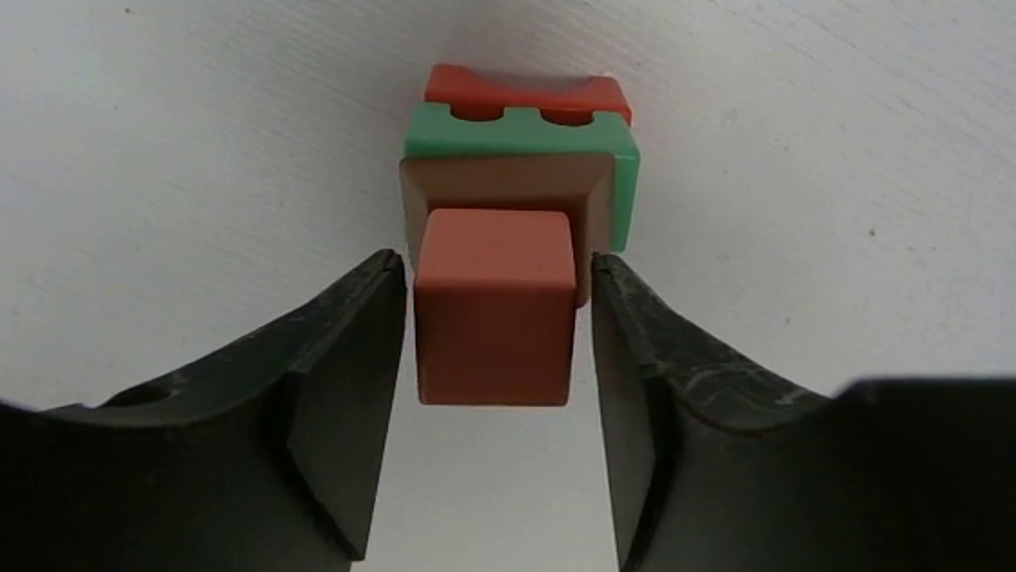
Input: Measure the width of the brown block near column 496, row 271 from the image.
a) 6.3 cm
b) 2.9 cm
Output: b
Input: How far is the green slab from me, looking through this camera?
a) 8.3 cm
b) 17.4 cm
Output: b
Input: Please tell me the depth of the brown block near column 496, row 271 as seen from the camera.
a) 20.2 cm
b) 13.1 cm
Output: b
